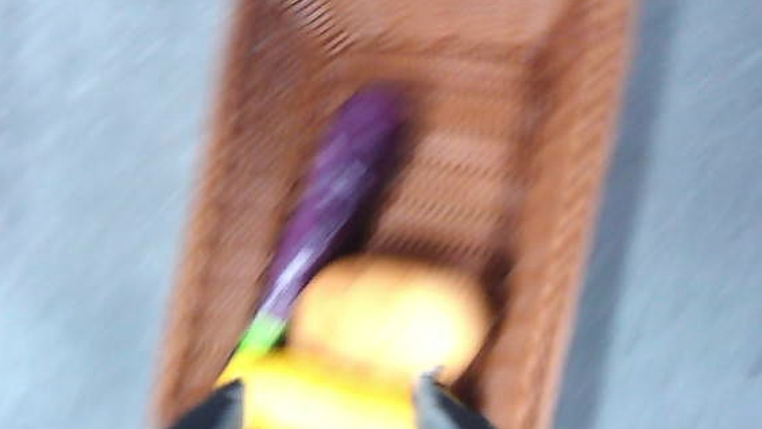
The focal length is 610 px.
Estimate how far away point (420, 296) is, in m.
0.268
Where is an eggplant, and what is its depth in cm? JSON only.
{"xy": [352, 163], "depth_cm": 29.8}
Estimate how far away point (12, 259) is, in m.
0.439
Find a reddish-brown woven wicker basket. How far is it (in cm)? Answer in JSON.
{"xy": [502, 45], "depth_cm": 32.1}
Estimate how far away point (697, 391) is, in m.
0.293
